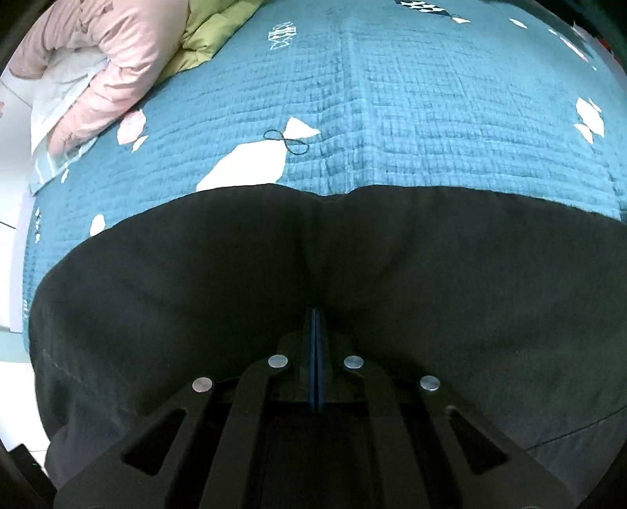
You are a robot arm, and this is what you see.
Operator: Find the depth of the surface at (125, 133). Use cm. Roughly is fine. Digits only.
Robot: 26
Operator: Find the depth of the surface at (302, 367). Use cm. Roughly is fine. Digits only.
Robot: 8
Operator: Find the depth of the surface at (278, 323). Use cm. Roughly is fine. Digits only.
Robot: 12
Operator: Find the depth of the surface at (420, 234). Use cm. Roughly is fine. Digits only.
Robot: 12
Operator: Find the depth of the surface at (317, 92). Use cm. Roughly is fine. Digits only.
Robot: 19
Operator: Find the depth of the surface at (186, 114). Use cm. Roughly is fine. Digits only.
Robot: 23
